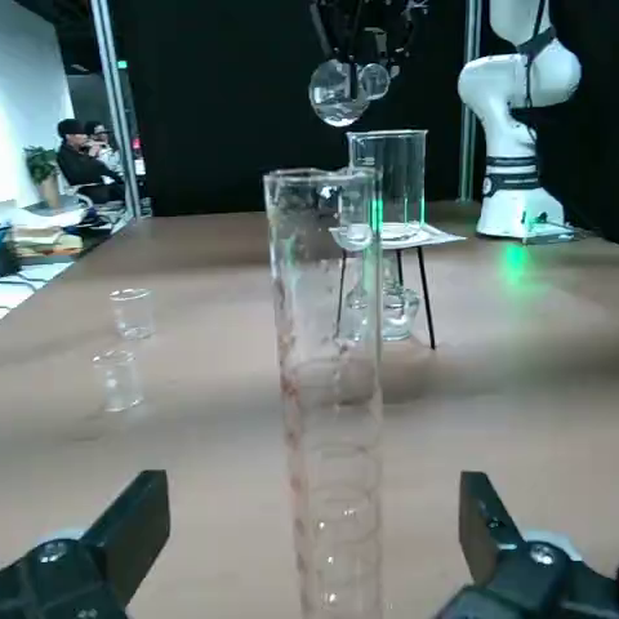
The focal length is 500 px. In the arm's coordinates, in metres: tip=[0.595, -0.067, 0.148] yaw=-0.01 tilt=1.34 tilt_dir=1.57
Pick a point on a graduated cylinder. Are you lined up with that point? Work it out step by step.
Graduated cylinder: at (326, 387)
Where the gripper would land, going straight down: (317, 478)
Gap right in the image ~ 0.006 m
Gap up in the image ~ -0.008 m (measured parallel to the ground, though from here the point appears above the landing spot)
Image right, in the arm's axes = (cos(yaw), sin(yaw)) = (cos(-0.01), sin(-0.01)) = (1.000, -0.010)
Image up, in the arm's axes = (-sin(yaw), cos(yaw)) = (0.010, 1.000)
Move = gap right * image right + gap up * image up = 0.006 * (1.000, -0.010) + (-0.008) * (0.010, 1.000) = (0.006, -0.008) m
New position = tip + move = (0.595, -0.067) + (0.006, -0.008) = (0.601, -0.075) m
Distance to move = sqrt(0.006**2 + (-0.008)**2) = 0.010 m
Lined up (within 0.02 m)? 0.010 < 0.02, so yes
